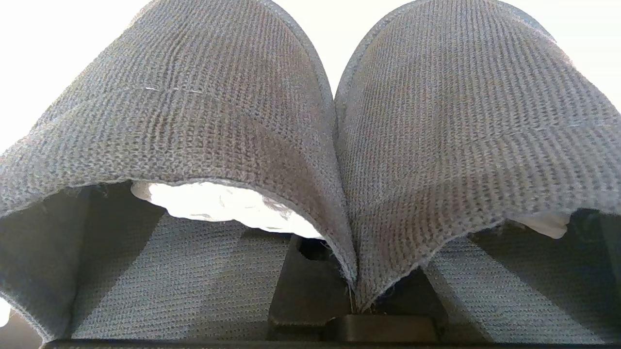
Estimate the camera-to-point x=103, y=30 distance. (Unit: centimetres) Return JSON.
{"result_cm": 46.7}
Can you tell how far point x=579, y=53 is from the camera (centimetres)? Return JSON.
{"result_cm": 46.7}
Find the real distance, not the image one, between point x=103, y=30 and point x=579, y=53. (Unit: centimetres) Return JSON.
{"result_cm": 72.3}
